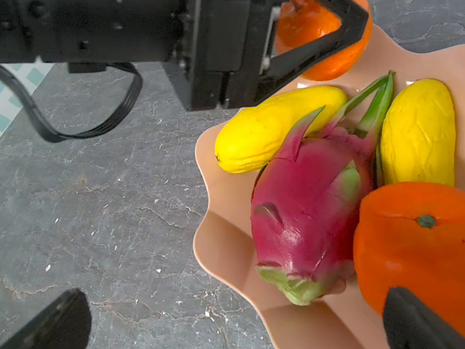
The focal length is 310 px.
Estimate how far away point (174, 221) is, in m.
0.35
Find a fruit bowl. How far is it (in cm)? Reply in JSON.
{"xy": [328, 335], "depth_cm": 19.4}
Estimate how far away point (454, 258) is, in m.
0.14
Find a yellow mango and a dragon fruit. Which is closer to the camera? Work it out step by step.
Yellow mango: pixel (251, 135), depth ≈ 25.8 cm
Dragon fruit: pixel (315, 179), depth ≈ 20.3 cm
Depths: 20.3 < 25.8
Closer to the camera: dragon fruit
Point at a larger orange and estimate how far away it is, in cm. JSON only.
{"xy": [429, 241], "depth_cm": 14.5}
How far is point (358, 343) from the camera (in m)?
0.19
